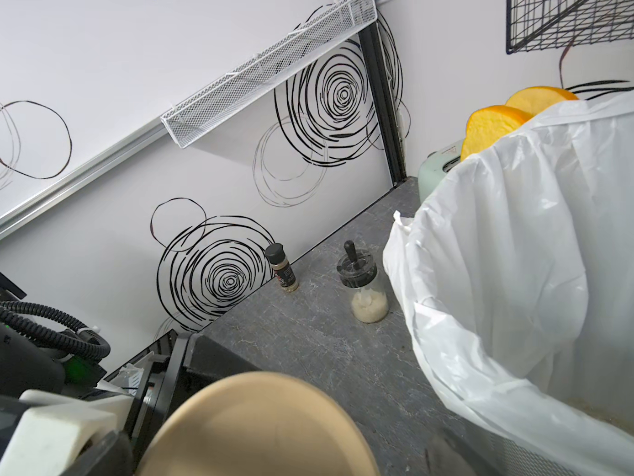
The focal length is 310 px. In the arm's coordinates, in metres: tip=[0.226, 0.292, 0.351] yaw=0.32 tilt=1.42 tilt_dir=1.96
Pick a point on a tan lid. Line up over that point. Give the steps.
Tan lid: at (258, 466)
Spot straight below the gripper: (282, 444)
Gap right in the image: about -0.009 m
Gap up in the image: about -0.003 m
Image right, in the arm's axes = (cos(yaw), sin(yaw)) = (cos(0.32), sin(0.32)) = (0.949, 0.315)
Image up, in the arm's axes = (-sin(yaw), cos(yaw)) = (-0.315, 0.949)
Move = gap right * image right + gap up * image up = -0.009 * (0.949, 0.315) + (-0.003) * (-0.315, 0.949) = (-0.008, -0.006) m
Goal = tip + move = (0.226, 0.292) + (-0.008, -0.006) = (0.218, 0.286) m
Length of the move = sqrt((-0.008)^2 + (-0.006)^2) = 0.010 m
Lined up before the move (within 0.02 m)? 0.010 < 0.02, so yes
